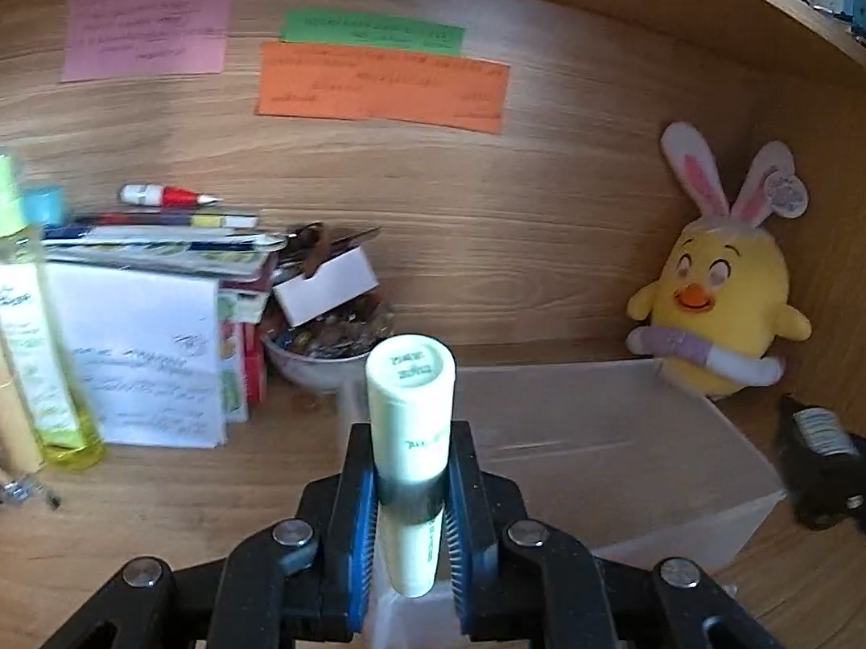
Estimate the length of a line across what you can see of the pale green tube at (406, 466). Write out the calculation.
Real size ≈ 1.5 cm
Edge pixels: (374, 466), (447, 466)
Size in pixels = 447 − 374 = 73 px
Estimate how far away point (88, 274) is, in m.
0.23
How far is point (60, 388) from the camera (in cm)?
24.6
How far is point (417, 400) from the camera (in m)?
0.09
